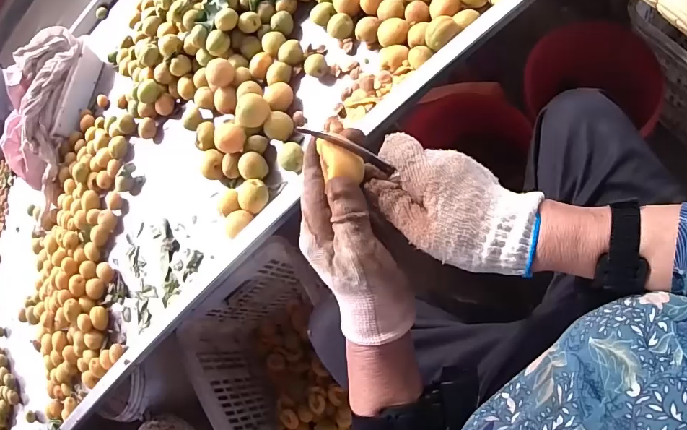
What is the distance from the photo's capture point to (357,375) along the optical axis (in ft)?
1.061

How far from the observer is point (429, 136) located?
0.853 metres

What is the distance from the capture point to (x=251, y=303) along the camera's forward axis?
939 millimetres

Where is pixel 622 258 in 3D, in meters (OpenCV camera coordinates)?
(0.179, 0.034, 0.251)

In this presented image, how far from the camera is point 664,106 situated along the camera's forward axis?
0.698m

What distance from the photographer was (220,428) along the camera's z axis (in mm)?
765

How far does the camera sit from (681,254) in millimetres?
227

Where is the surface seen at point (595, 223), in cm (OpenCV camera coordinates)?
(16.5, 0.9, 26.3)

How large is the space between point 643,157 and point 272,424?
2.785 ft

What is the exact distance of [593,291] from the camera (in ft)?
0.933

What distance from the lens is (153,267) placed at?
0.738 m

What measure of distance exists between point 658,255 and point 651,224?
22 mm

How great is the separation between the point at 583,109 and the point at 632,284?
0.264 meters

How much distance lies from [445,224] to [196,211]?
51.9 cm

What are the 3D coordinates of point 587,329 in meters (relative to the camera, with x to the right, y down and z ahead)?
(0.158, 0.082, 0.261)

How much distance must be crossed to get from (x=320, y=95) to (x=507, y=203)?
0.413 meters

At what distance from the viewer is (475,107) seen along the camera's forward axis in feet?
2.529
